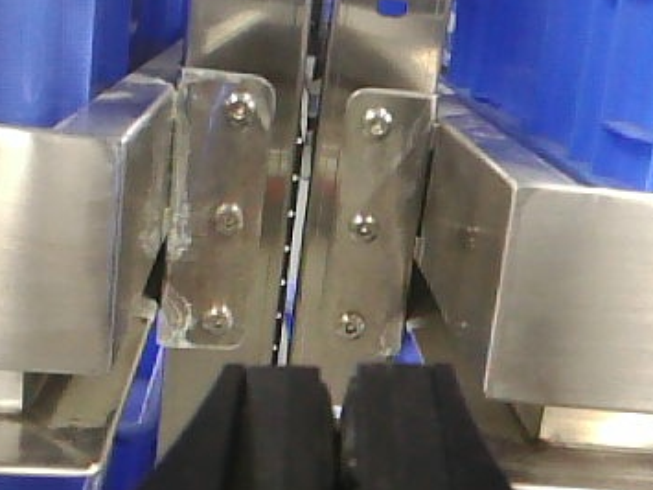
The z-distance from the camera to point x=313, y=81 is 37.1cm.
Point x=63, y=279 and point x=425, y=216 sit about 15.8cm from each other.
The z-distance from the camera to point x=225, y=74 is 36.0cm.
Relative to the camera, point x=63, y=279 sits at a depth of 25.3cm.
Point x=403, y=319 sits 39.5cm from the camera.
